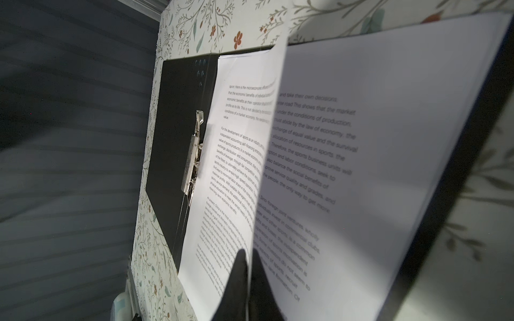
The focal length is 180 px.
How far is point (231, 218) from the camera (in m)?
0.187
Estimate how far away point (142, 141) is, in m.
0.562
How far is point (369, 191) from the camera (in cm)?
9.7
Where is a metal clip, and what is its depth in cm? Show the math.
Position in the image: (195, 146)
Edge pixels: (186, 195), (202, 112)
Size in pixels = √((202 − 186)² + (195 − 112)²) = 85 px
Physical size ≈ 10.1 cm
Depth = focal length × physical size ÷ size in pixels = 180 × 10.1 ÷ 85 = 21.4 cm
